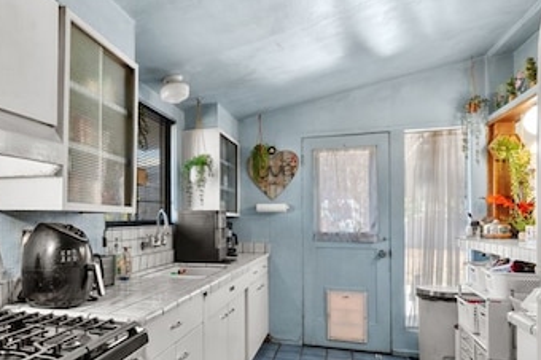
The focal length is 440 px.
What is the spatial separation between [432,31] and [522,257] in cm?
174

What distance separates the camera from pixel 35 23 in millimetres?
1418

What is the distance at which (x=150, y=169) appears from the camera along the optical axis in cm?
344

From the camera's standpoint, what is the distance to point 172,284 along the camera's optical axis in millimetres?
2263

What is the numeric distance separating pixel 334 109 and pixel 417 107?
738 millimetres

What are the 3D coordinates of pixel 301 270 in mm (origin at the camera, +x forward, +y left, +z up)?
(4624, -278, -926)

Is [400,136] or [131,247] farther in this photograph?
[400,136]

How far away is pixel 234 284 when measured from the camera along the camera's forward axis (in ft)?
9.96

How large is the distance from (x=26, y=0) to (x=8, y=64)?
0.26 metres

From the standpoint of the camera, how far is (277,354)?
413cm

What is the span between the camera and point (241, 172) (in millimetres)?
4778

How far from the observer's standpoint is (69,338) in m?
1.13

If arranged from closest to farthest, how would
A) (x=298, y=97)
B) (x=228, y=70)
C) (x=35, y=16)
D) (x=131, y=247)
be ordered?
(x=35, y=16), (x=131, y=247), (x=228, y=70), (x=298, y=97)

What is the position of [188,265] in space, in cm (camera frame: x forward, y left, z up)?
(343, 66, -68)

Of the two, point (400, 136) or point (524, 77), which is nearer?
point (524, 77)

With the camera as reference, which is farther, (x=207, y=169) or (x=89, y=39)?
(x=207, y=169)

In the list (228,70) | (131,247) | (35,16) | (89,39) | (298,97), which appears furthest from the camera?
(298,97)

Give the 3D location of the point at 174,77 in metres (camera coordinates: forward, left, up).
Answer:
(3.12, 0.70, 0.73)

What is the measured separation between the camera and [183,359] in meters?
1.91

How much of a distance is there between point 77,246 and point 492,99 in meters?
4.04

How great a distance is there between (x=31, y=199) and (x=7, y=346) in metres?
0.65

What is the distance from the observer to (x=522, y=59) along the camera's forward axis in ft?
13.9

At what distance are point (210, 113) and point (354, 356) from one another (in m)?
2.59
